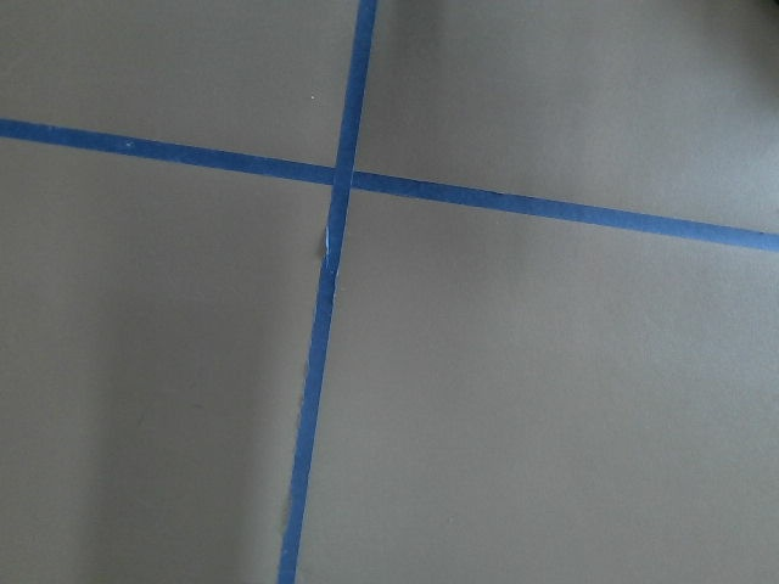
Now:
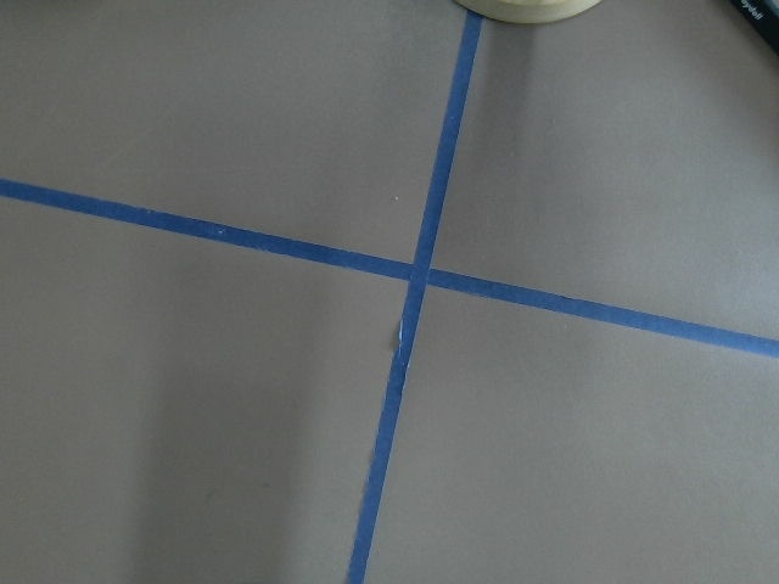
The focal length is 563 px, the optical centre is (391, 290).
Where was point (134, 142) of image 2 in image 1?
[28, 55]
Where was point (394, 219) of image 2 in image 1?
[312, 121]
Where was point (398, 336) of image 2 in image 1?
[325, 243]
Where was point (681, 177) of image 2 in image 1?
[609, 60]
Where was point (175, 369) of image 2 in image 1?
[93, 292]
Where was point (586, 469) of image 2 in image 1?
[526, 367]
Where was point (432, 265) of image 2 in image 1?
[356, 168]
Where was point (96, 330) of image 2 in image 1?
[6, 257]
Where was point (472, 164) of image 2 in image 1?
[391, 58]
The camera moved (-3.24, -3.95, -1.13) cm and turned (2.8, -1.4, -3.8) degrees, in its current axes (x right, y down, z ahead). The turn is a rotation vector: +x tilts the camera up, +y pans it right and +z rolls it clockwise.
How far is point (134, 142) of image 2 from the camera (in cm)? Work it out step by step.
Same point in image 1: (28, 55)
Lens distortion: small
Without the rotation = (28, 55) rotated by (-2.8, 1.4, 3.8) degrees = (69, 68)
Disparity in y = 68 - 142 = -74 px
Pixels from centre = 68 - 290 = -222 px
Depth = (focal length × move down - pixels from centre × move ahead) / disparity = (563 × (-3.95) - (-222) × (-1.13)) / (-74) = (-2223.85 - 250.86) / (-74) = -2474.71 / (-74) = 33.4 cm
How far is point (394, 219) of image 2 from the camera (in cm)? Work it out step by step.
Same point in image 1: (312, 121)
Lens distortion: small
Without the rotation = (312, 121) rotated by (-2.8, 1.4, 3.8) degrees = (337, 147)
Disparity in y = 147 - 219 = -72 px
Pixels from centre = 147 - 290 = -143 px
Depth = (focal length × move down - pixels from centre × move ahead) / disparity = (563 × (-3.95) - (-143) × (-1.13)) / (-72) = (-2223.85 - 161.59) / (-72) = -2385.44 / (-72) = 33.1 cm
